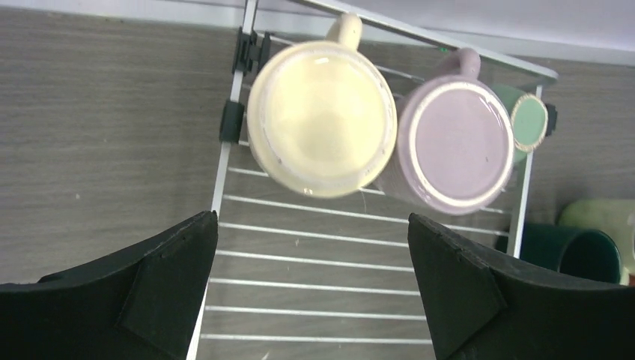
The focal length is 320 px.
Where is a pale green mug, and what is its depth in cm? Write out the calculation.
Pixel: (526, 106)
Opposite edges: (515, 87), (534, 149)
Size in pixels = sqrt((534 - 515)^2 + (149 - 87)^2) = 65 px
Real size: about 5.8 cm
Depth = focal length * real size / size in pixels = 320 * 5.8 / 65 = 28.6 cm
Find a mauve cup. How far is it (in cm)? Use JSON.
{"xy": [446, 172], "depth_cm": 23.6}
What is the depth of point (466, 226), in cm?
37.1
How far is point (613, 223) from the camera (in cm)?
36.3
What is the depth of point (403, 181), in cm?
23.5
